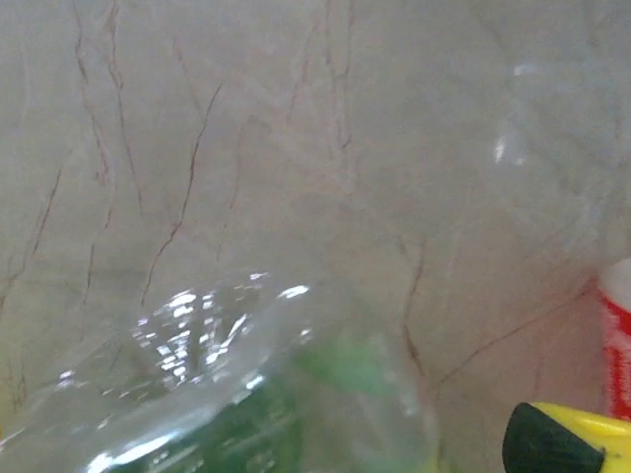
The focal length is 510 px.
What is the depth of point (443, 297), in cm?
10.7
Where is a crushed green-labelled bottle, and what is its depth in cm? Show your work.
Location: (240, 450)
Edges: (27, 410), (430, 410)
Span in the image = 430 - 27 = 403 px
Physical span ≈ 8.4 cm
Distance from the camera = focal length · physical span / span in the image = 510 · 8.4 / 403 = 10.6 cm
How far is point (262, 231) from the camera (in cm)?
10.0
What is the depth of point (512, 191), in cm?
10.4
